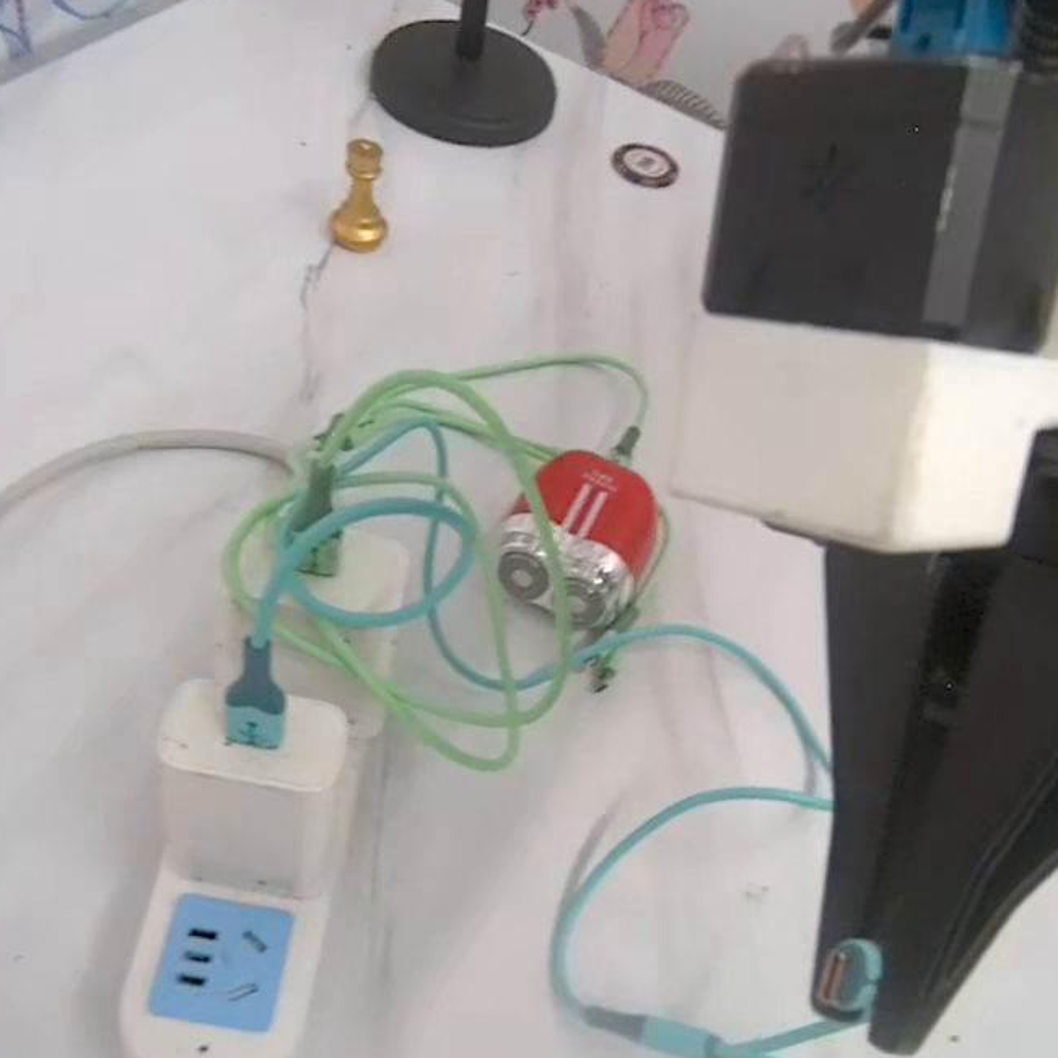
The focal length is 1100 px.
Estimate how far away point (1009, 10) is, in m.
0.110
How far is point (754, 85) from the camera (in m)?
0.112
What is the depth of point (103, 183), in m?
0.550
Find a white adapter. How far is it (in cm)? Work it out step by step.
Location: (257, 803)
Endpoints: (146, 910), (325, 938)
Size in the image = √((325 - 146)² + (938 - 910)²) = 181 px
Real size ≈ 5.0 cm
Distance from the camera = focal length × real size / size in the image = 1100 × 5.0 / 181 = 30.4 cm
